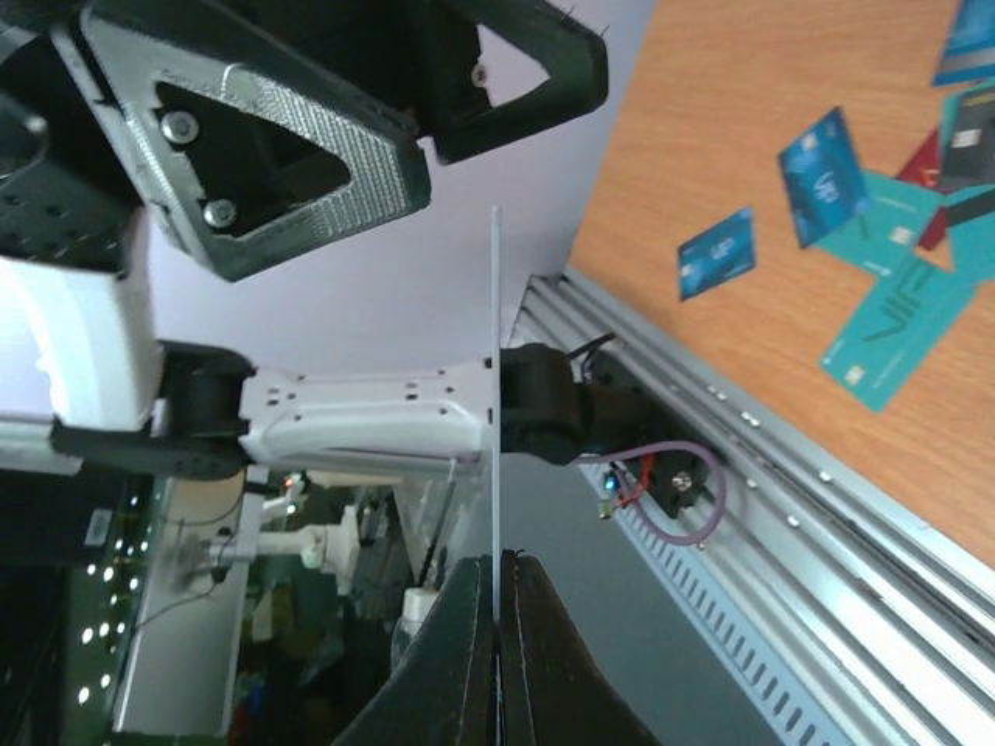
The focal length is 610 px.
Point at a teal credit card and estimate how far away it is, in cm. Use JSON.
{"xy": [913, 303], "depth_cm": 34.5}
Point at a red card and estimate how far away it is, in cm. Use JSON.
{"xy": [921, 171], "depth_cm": 35.0}
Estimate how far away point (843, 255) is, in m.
0.390
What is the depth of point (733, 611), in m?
0.424
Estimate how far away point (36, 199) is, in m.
0.234
